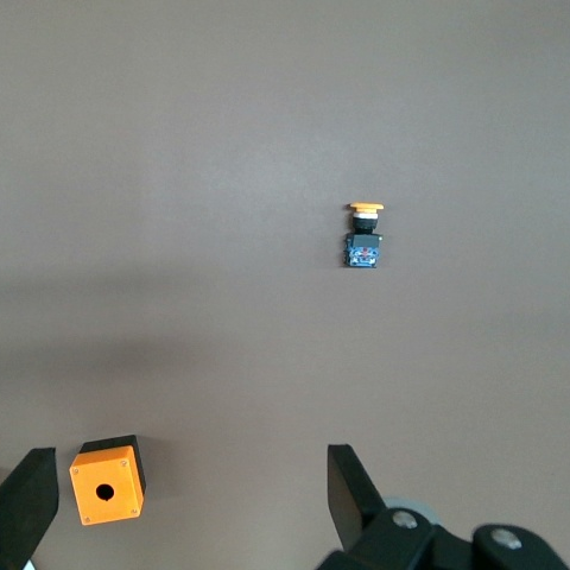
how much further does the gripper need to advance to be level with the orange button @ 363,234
39.7 cm.
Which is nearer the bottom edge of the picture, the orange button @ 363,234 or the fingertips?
The fingertips.
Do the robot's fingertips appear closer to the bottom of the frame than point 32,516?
No.
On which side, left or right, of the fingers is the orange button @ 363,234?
Right.
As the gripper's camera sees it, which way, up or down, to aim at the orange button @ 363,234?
Up.
